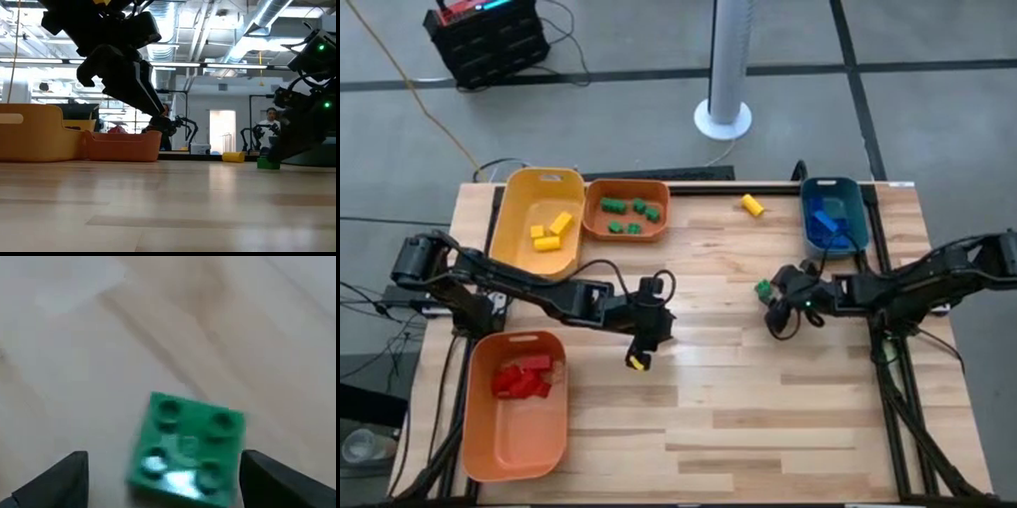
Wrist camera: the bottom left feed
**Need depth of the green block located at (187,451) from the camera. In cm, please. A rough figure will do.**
11cm

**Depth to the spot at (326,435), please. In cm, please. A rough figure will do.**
14cm

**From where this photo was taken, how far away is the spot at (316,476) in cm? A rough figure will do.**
13cm

